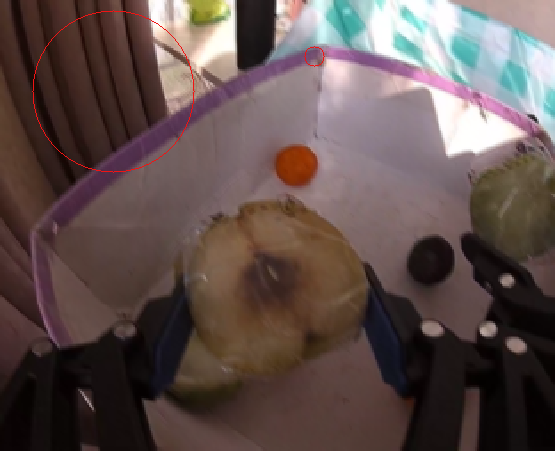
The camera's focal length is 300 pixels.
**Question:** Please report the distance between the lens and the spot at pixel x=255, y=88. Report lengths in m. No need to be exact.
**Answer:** 0.23 m

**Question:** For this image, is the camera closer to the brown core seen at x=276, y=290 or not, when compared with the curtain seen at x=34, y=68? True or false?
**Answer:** true

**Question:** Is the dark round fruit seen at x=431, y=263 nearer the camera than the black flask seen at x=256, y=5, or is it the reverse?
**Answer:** the dark round fruit

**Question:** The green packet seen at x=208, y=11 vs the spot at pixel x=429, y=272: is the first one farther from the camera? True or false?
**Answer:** true

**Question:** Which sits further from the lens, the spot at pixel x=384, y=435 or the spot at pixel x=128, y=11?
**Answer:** the spot at pixel x=128, y=11

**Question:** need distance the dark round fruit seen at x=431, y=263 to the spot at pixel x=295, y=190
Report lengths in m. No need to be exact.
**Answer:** 0.14 m

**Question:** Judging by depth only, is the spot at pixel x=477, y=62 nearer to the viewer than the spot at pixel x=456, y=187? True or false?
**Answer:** false

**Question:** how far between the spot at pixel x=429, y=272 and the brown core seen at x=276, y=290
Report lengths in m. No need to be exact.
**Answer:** 0.16 m

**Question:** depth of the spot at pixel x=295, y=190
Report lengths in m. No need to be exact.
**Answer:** 0.29 m

